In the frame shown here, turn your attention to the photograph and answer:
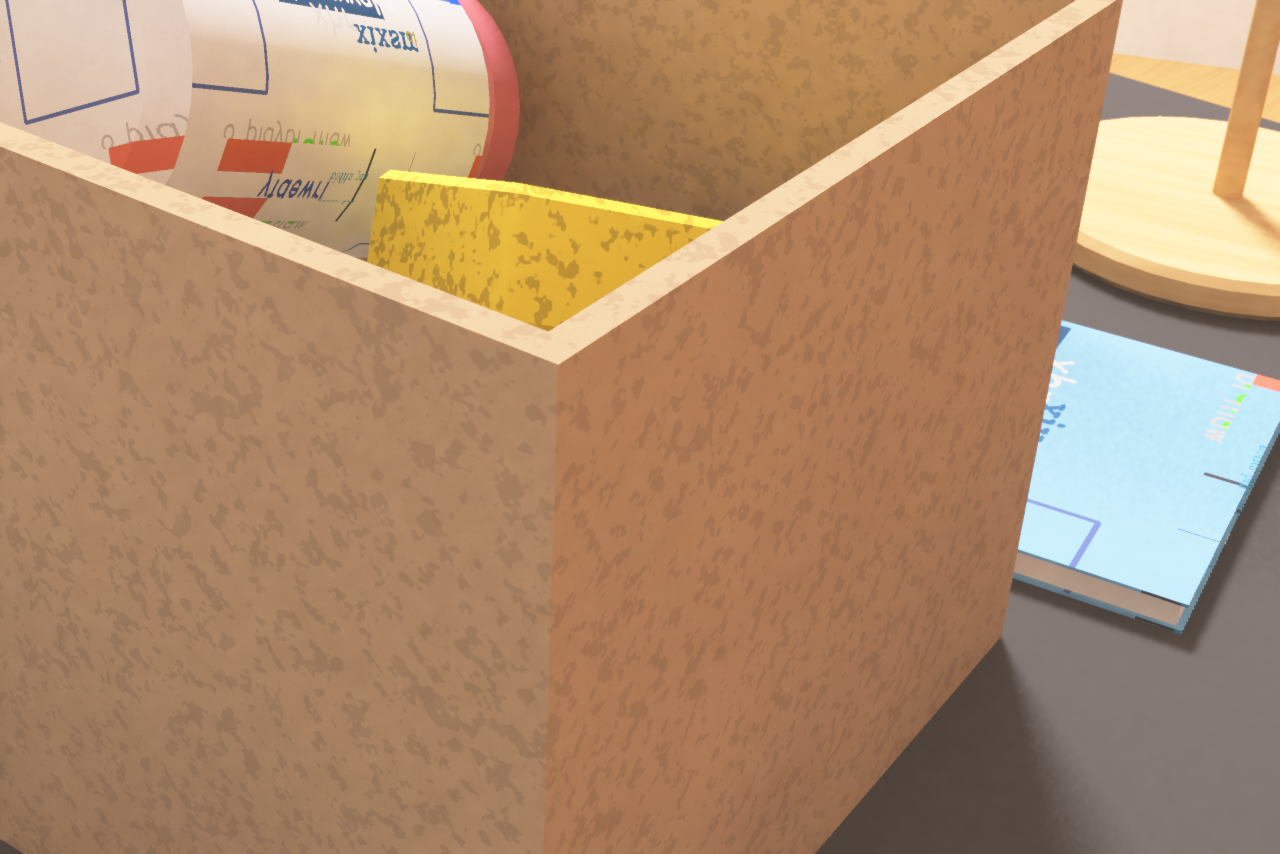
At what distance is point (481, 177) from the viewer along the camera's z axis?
44.9cm

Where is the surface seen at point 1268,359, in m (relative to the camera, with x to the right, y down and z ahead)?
(0.207, -0.022, 0.614)

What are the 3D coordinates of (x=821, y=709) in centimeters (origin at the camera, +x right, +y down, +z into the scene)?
(3.7, 5.8, 38.2)

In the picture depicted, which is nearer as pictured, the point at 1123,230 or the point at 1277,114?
the point at 1123,230

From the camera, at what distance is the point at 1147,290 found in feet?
2.11

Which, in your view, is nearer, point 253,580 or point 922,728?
point 253,580

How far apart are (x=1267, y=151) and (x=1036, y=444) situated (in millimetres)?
338

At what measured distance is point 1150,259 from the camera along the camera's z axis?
2.105 feet

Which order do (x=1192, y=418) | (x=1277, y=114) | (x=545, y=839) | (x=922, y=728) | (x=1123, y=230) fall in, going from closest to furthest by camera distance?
(x=545, y=839) → (x=922, y=728) → (x=1192, y=418) → (x=1123, y=230) → (x=1277, y=114)

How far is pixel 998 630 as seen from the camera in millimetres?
476

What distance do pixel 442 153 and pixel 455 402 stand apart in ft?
0.57

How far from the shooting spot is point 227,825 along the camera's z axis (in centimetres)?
34.5

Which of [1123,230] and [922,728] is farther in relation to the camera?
[1123,230]

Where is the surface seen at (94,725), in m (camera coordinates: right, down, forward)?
(-0.105, 0.057, 0.358)

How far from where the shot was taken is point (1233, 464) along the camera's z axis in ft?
1.77

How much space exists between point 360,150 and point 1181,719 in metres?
0.24

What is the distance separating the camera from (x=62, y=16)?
13.92 inches

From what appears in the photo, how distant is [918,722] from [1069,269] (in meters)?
0.11

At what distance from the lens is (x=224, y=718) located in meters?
0.33

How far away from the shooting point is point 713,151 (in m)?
0.46

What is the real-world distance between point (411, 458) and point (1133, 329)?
40.9cm

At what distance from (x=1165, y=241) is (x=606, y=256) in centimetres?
35.1

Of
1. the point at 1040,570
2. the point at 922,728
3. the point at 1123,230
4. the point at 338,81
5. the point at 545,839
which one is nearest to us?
the point at 545,839
